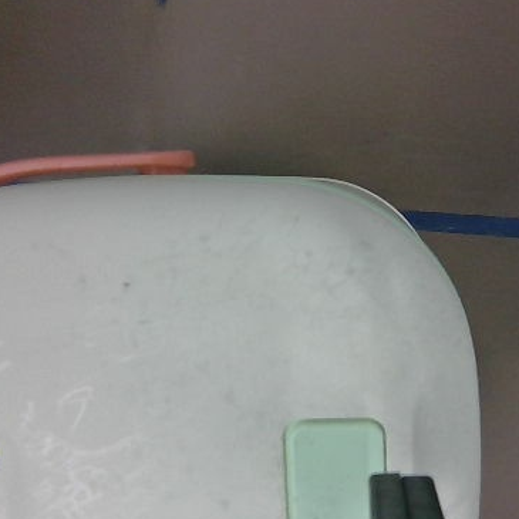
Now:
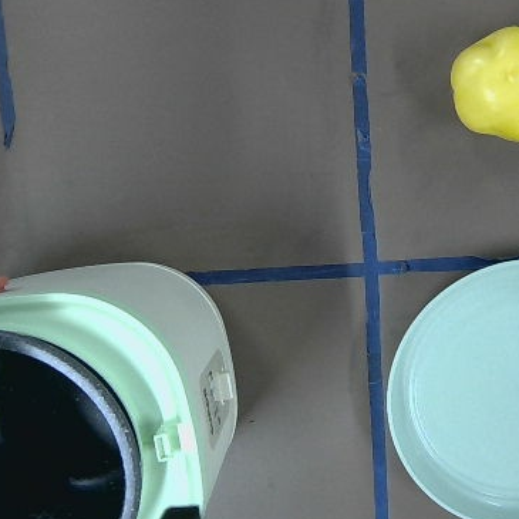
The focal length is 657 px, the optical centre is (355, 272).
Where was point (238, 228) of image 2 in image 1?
[460, 155]
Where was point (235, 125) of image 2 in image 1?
[483, 10]
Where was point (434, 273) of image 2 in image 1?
out of view
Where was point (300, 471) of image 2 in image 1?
[485, 499]
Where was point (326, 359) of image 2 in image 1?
out of view
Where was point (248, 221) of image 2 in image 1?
[476, 147]
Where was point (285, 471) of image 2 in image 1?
hidden
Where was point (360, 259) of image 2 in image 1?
out of view
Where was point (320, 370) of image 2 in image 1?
out of view
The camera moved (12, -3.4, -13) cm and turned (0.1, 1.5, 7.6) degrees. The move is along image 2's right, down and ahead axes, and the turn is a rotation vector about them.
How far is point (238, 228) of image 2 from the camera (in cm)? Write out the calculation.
In image 1: (460, 155)
Lens distortion: small
With the camera's turn undone = (460, 155) rotated by (-0.1, -1.5, -7.6) degrees = (426, 145)
Shift in x = 426 - 238 = 188 px
Pixels from centre = 426 - 355 = 71 px
Depth = (focal length · move right - pixels from centre · move ahead) / shift = (657 · 12 - 71 · (-13)) / 188 = (7884 - (-923)) / 188 = 8807 / 188 = 46.8 cm
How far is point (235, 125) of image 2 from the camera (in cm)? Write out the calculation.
In image 1: (483, 10)
Lens distortion: small
With the camera's turn undone = (483, 10) rotated by (-0.1, -1.5, -7.6) degrees = (430, -1)
Shift in x = 430 - 235 = 195 px
Pixels from centre = 430 - 355 = 75 px
Depth = (focal length · move right - pixels from centre · move ahead) / shift = (657 · 12 - 75 · (-13)) / 195 = (7884 - (-975)) / 195 = 8859 / 195 = 45.4 cm
